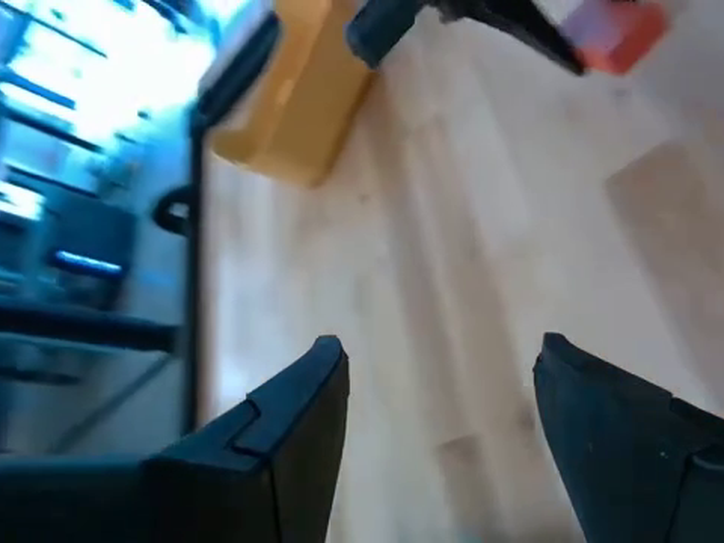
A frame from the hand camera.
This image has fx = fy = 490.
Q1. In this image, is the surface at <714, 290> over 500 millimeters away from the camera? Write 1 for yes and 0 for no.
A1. 0

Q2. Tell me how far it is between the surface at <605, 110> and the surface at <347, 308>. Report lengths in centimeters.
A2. Approximately 25.3 centimeters

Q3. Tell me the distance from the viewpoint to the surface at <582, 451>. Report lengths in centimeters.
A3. Approximately 8.0 centimeters

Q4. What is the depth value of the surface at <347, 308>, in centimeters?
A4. Approximately 43.5 centimeters

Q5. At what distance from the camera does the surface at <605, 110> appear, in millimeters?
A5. Approximately 302 millimeters

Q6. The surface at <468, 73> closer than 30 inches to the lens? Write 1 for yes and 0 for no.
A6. 1

